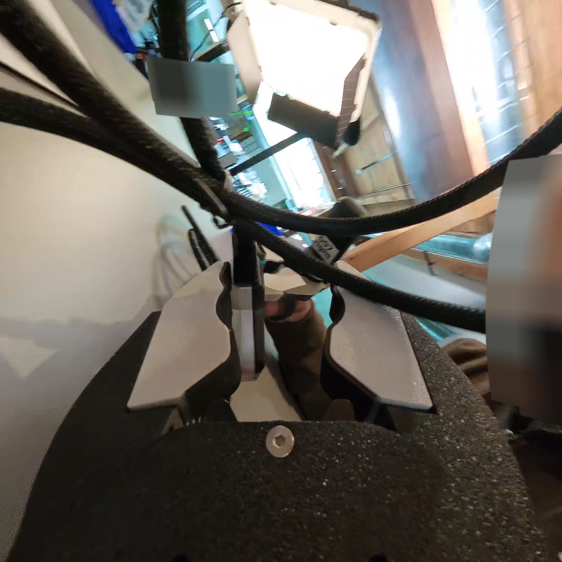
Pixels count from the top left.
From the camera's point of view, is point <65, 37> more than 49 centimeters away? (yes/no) no
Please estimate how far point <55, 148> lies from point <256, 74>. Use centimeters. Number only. 60.2
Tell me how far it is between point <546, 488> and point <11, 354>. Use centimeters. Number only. 43.6
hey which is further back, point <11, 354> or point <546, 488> point <546, 488>
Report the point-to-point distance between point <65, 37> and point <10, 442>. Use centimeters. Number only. 34.1
